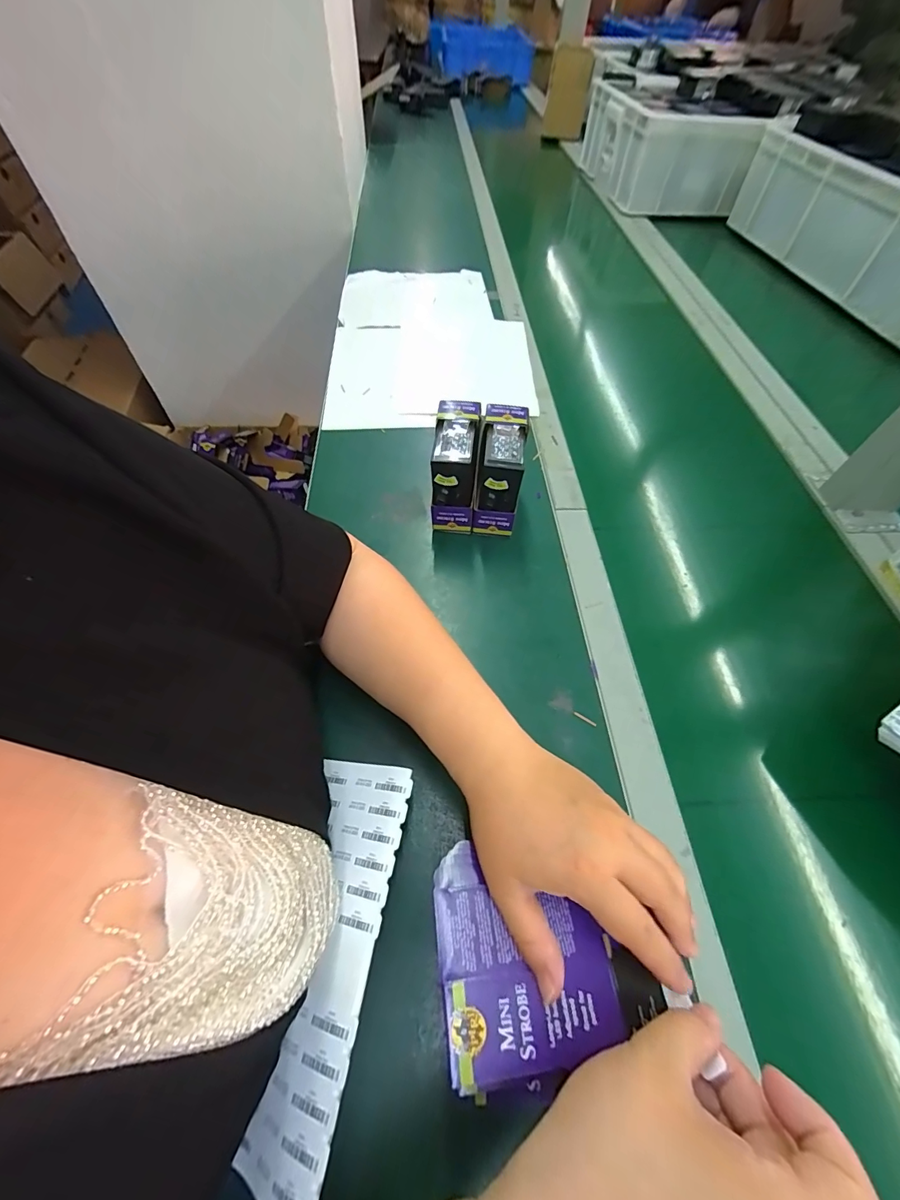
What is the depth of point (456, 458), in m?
0.463
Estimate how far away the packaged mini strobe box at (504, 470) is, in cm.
47.8
